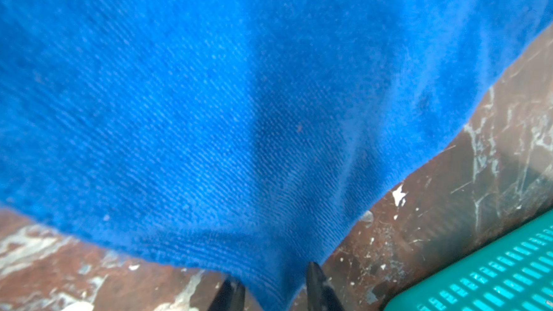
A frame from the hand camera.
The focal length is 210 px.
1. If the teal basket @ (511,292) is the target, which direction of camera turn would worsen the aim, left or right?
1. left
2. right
1
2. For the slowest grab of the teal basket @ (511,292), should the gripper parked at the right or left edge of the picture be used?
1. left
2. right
1
